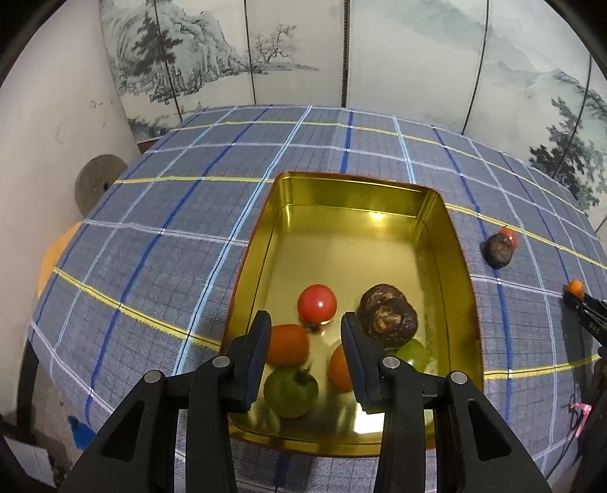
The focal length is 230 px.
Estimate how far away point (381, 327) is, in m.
0.143
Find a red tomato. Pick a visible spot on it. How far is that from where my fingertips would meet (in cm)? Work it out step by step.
Where the fingertips would meet: pixel (303, 316), depth ~ 13.1 cm
Red tomato: pixel (317, 304), depth ~ 17.0 cm
Ahead = object depth - fingertip depth = 17.0 - 13.1 = 3.9 cm
Right of the fingertips ~ 1.0 cm
Down from the fingertips ~ 0.1 cm
Distance = sqrt(ahead**2 + right**2 + down**2) = sqrt(3.9**2 + 1.0**2 + 0.1**2) = 4.0 cm
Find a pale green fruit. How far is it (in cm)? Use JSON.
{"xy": [411, 352], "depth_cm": 13.9}
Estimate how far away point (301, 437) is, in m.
0.133
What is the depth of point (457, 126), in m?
0.666
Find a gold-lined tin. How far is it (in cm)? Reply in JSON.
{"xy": [380, 197], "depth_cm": 24.0}
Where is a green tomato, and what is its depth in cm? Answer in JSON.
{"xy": [290, 392], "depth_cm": 12.7}
